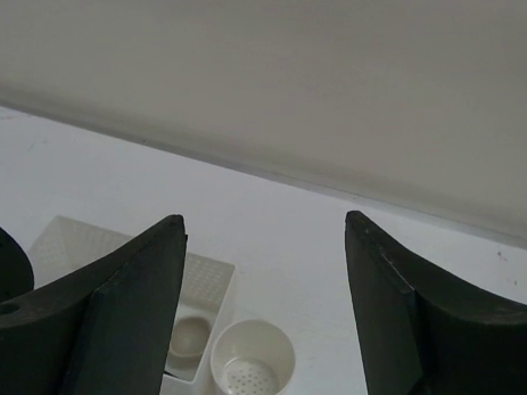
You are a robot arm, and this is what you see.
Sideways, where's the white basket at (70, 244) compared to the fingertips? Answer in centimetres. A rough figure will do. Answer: 22 cm to the left
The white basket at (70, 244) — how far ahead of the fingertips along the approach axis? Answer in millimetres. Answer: approximately 167 mm
